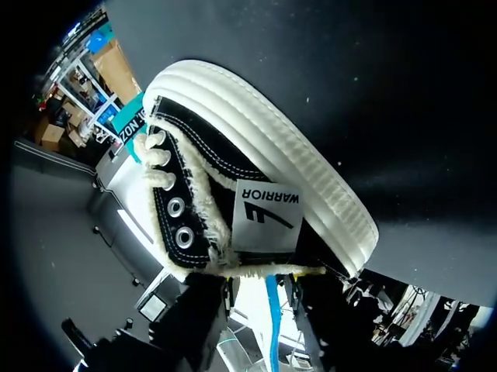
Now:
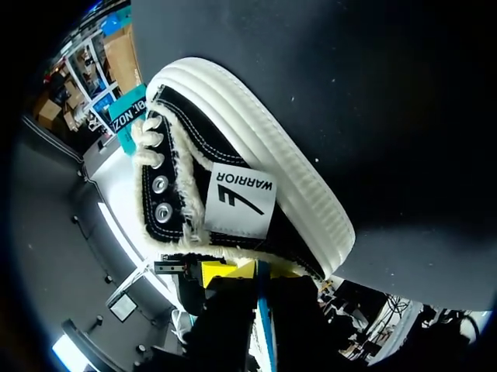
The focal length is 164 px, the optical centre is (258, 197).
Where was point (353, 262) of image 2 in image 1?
[376, 257]
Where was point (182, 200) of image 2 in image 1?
[202, 222]
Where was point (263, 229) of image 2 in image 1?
[293, 243]
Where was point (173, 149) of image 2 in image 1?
[184, 167]
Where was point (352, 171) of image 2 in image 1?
[379, 177]
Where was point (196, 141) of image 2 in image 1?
[209, 157]
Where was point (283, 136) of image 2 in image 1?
[302, 141]
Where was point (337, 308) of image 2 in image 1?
[363, 291]
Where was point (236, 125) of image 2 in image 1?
[249, 135]
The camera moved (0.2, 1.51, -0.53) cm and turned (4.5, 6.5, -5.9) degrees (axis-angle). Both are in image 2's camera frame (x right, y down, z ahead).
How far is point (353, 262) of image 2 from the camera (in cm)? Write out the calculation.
In image 1: (376, 257)
Lens distortion: too large to triangulate
Depth by eye: about 13.0 cm
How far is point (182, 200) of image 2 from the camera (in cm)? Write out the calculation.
In image 1: (202, 222)
Lens distortion: too large to triangulate
Depth by eye: about 8.5 cm
